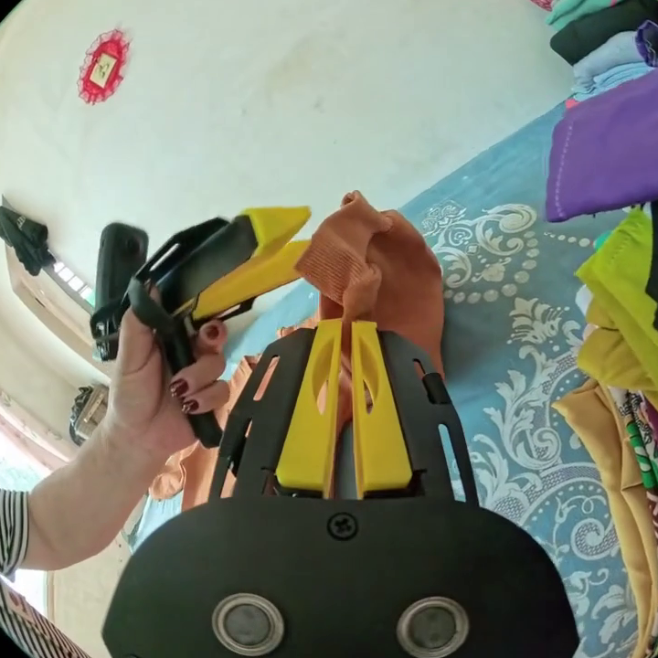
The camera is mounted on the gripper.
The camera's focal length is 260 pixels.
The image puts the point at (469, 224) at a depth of 45.6 cm.
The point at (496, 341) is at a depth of 28.5 cm.
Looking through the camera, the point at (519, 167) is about 42.1 cm away.
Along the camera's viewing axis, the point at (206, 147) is 66.0 cm out.
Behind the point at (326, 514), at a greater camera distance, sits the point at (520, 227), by 29.9 cm.
